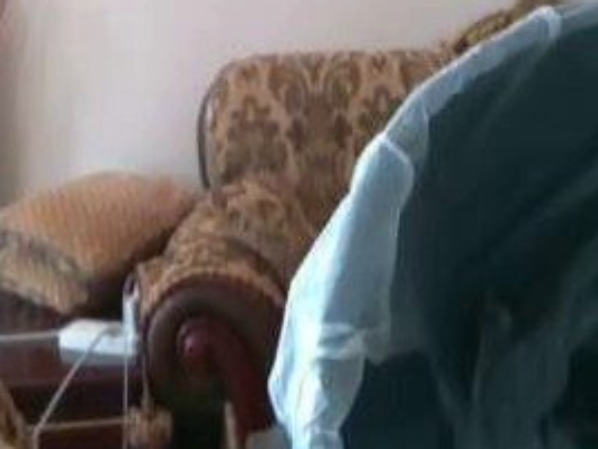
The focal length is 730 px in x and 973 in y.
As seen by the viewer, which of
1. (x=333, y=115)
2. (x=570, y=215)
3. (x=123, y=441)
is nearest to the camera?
(x=570, y=215)

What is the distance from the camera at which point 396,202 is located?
0.174 m

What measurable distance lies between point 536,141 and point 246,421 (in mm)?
1255

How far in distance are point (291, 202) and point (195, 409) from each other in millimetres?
410

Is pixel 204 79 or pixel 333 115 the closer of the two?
pixel 333 115

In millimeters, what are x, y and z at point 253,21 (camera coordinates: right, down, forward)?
(-144, -474, 2236)

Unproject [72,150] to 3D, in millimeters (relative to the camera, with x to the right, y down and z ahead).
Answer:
(-719, -176, 2254)

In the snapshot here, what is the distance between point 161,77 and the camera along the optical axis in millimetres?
2239

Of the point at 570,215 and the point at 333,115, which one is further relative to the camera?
the point at 333,115

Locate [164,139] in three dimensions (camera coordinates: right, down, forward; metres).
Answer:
(-0.428, -0.202, 2.266)

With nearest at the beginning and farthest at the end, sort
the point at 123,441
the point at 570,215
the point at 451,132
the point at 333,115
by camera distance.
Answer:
1. the point at 451,132
2. the point at 570,215
3. the point at 123,441
4. the point at 333,115

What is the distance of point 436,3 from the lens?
2.271 metres

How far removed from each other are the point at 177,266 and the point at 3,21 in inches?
44.05

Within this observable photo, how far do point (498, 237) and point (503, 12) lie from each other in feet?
6.880

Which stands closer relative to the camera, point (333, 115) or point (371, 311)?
point (371, 311)

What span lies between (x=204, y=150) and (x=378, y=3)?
65.6cm

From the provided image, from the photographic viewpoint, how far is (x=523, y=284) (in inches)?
10.32

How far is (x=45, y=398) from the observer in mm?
1498

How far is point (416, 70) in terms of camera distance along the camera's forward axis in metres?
2.004

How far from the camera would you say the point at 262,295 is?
57.50 inches

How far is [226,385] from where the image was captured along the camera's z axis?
56.78 inches

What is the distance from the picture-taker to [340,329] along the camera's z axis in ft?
0.542

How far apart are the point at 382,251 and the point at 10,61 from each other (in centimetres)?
226.6
